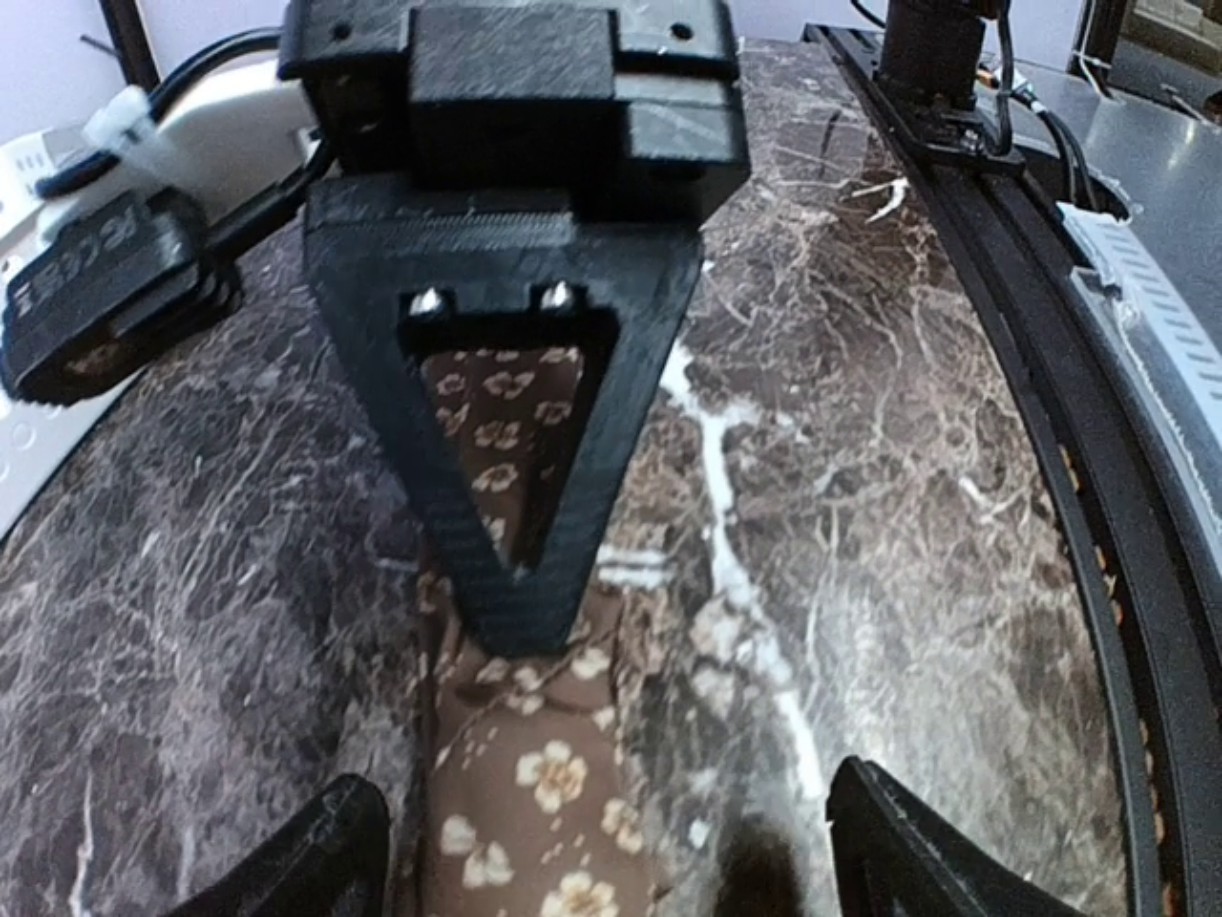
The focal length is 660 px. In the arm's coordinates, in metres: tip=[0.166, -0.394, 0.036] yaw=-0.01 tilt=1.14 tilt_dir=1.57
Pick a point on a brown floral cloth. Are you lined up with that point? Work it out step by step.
Brown floral cloth: pixel (537, 793)
Where the gripper would land if lowered straight down: (611, 816)
Error right in the picture ≈ -0.012 m
Error up in the picture ≈ 0.003 m
Picture right, in the arm's axes = (cos(yaw), sin(yaw)) = (cos(-0.01), sin(-0.01)) = (1.000, -0.010)
Picture up, in the arm's axes = (-sin(yaw), cos(yaw)) = (0.010, 1.000)
Move = error right × picture right + error up × picture up = -0.012 × (1.000, -0.010) + 0.003 × (0.010, 1.000) = (-0.012, 0.003) m
Goal = tip + move = (0.166, -0.394) + (-0.012, 0.003) = (0.154, -0.391) m
Distance to move = √((-0.012)² + 0.003²) = 0.012 m
Lined up (within 0.02 m)? 0.012 < 0.02, so yes
